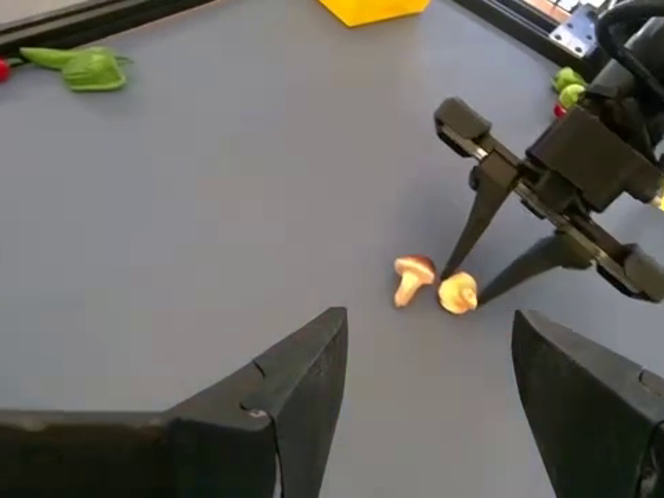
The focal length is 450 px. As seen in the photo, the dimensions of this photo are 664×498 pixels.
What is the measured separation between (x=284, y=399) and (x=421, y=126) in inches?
14.77

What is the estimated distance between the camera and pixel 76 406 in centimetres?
22.7

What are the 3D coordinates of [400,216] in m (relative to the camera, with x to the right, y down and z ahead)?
(0.053, -0.025, 0.339)

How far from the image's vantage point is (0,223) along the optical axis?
0.273 meters

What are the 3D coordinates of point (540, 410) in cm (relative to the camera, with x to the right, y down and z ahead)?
(4.1, 3.2, 8.5)

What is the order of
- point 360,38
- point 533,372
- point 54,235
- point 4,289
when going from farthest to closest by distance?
point 360,38, point 54,235, point 4,289, point 533,372

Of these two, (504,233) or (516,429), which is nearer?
(516,429)

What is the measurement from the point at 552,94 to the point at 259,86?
0.336 metres

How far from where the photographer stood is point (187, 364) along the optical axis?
0.247 meters

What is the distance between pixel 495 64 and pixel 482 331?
0.352m

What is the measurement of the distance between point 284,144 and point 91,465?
33.4 cm

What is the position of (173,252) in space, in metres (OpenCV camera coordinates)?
(-0.096, 0.002, 0.284)

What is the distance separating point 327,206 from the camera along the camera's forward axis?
32.9 cm

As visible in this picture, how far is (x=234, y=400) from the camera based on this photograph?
0.064 meters

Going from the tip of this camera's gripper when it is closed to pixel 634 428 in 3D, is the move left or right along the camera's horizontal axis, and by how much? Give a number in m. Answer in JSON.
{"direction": "right", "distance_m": 0.021}

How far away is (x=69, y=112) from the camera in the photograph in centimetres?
33.0

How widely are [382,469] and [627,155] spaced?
0.684 feet

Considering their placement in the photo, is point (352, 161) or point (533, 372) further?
point (352, 161)

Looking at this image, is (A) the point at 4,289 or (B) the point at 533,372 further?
(A) the point at 4,289

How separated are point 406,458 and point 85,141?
0.947 feet

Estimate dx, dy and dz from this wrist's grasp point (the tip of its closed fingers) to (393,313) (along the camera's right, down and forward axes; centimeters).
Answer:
(1.9, 2.2, 18.2)

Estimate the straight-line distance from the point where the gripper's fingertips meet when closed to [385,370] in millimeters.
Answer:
168

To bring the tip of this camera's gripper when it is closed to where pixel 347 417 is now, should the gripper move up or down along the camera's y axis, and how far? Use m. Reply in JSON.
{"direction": "down", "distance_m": 0.073}

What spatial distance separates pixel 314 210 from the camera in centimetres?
32.5

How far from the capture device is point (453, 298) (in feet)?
0.957

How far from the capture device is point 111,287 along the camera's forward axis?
264 millimetres

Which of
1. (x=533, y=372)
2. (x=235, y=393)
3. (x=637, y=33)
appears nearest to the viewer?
(x=235, y=393)
